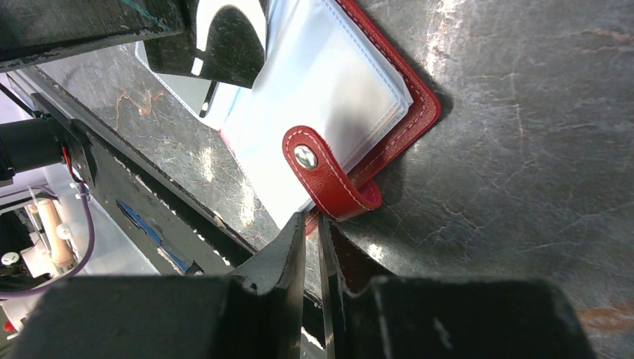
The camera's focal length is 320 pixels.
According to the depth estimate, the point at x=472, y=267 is 0.111 m from the camera.
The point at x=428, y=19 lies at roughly 0.094 m from the camera.
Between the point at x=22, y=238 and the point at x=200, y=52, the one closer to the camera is the point at x=200, y=52.
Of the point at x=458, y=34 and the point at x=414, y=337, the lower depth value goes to the point at x=414, y=337.
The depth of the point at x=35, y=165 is 0.412 m.
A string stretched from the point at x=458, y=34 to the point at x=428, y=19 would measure 0.010 m.
